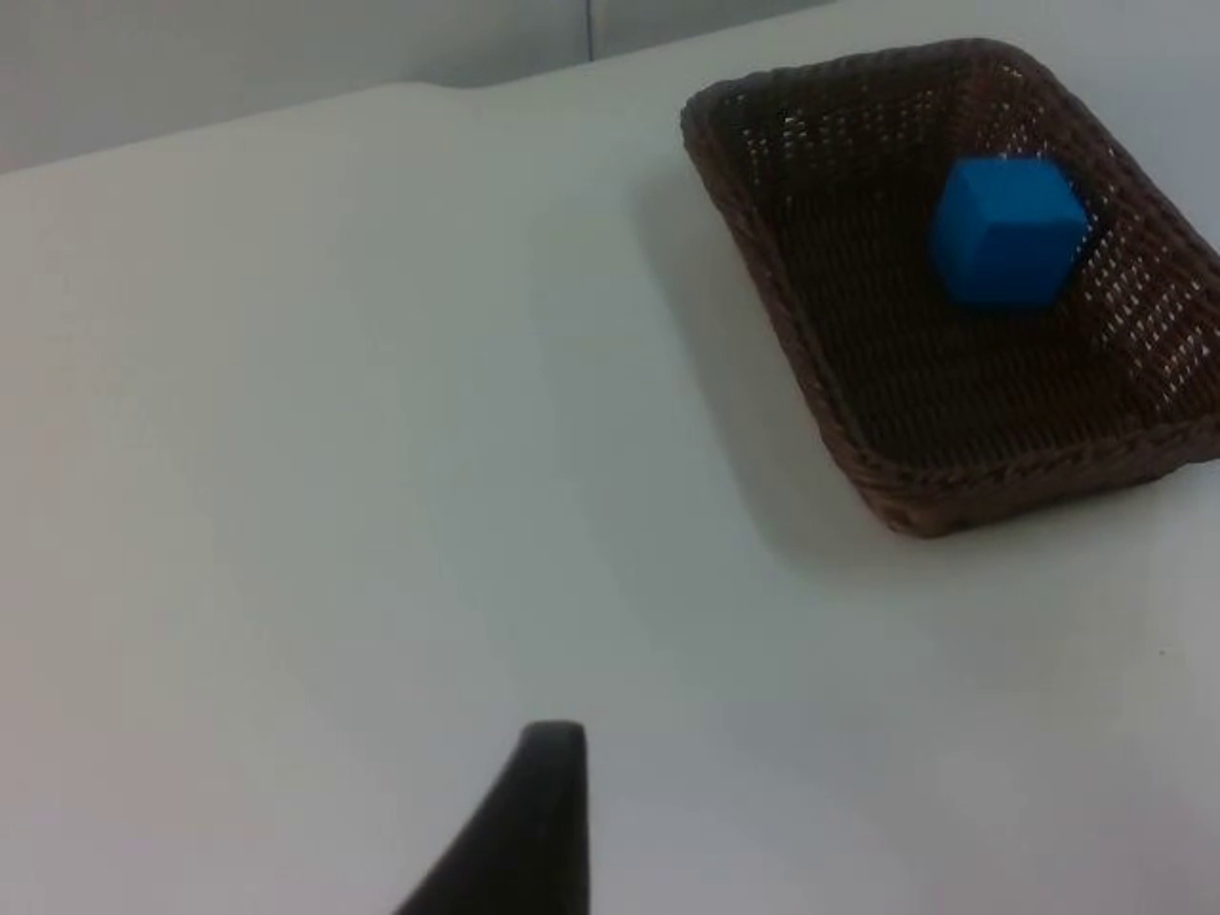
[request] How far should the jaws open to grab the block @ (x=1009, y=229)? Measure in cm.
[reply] 7.4 cm.
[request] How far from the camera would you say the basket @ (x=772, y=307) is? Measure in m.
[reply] 0.499 m.
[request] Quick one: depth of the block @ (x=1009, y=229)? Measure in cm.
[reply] 53.3 cm.
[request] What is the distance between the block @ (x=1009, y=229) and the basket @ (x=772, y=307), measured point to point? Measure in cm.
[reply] 12.2 cm.
